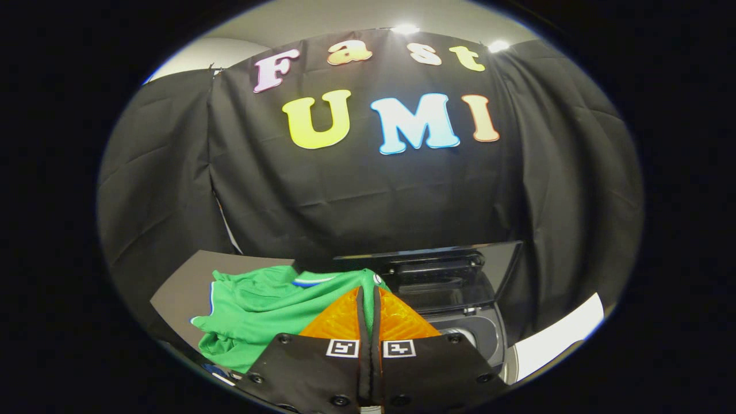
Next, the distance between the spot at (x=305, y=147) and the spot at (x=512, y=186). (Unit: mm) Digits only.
1063
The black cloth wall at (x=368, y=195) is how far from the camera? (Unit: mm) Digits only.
865
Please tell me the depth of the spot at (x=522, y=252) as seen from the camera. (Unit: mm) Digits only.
768
